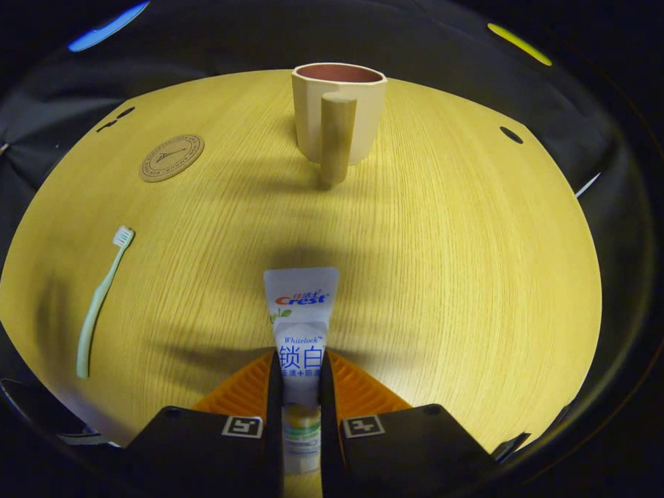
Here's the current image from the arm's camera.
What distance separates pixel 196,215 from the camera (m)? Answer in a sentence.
Measured from the camera, pixel 196,215 is 0.186 m away.
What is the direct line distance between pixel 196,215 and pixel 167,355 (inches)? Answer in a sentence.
A string stretched from pixel 196,215 to pixel 167,355 would measure 5.5 in.
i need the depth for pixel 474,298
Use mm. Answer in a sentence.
Pixel 474,298 appears at a camera distance of 167 mm.
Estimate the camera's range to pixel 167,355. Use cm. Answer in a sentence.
From the lens, pixel 167,355 is about 13.0 cm away.
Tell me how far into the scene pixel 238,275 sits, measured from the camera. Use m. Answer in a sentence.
The distance between the lens and pixel 238,275 is 0.165 m.
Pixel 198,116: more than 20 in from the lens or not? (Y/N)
N
